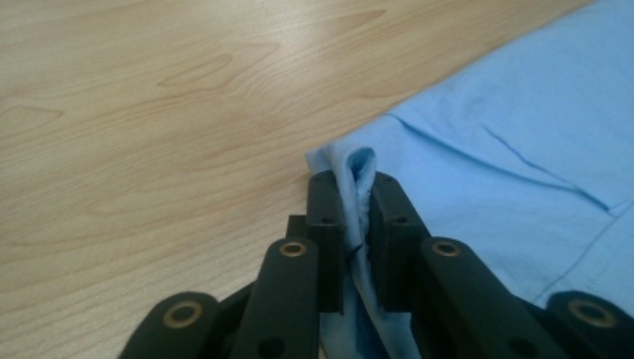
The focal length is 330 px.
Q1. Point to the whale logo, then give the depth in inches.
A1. Not visible

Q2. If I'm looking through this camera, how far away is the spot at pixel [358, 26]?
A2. 7.1 inches

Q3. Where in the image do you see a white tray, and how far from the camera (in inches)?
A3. Not in this picture

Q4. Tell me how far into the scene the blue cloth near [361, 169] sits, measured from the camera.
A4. 4.1 inches

